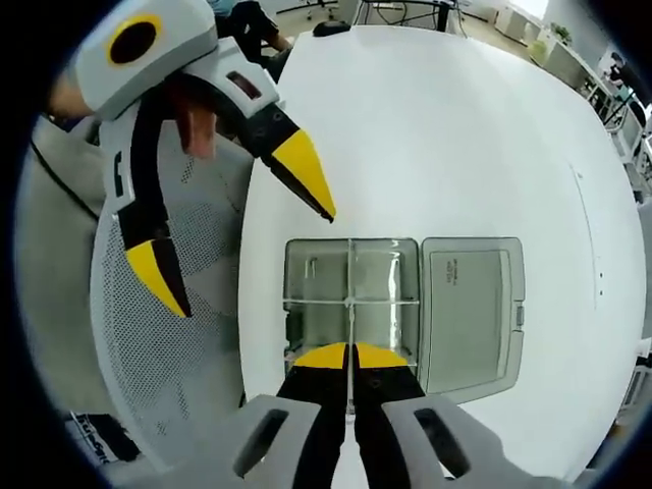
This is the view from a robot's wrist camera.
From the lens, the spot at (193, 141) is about 104 millimeters away.
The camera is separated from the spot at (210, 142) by 111 millimeters.
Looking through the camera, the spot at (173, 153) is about 175 millimeters away.
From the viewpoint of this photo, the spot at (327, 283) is 223 millimeters away.
